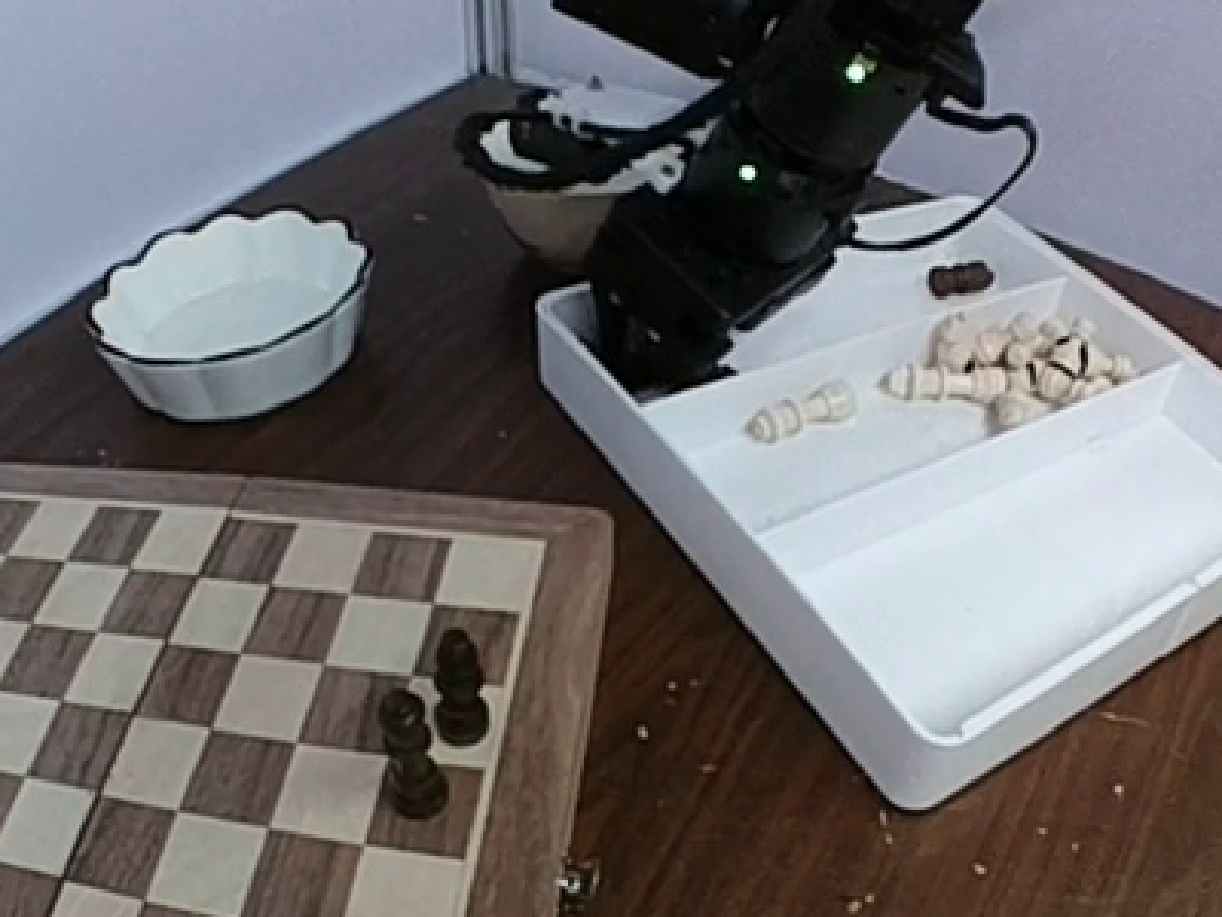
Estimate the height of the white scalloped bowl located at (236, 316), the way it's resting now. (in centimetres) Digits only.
4.5
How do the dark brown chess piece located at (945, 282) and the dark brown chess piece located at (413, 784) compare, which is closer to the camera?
dark brown chess piece located at (413, 784)
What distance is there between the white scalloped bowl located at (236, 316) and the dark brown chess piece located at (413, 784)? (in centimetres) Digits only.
31.8
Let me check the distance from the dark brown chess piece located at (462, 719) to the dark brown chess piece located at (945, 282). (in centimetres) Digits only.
36.7
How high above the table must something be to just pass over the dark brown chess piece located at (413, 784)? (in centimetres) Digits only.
6.1
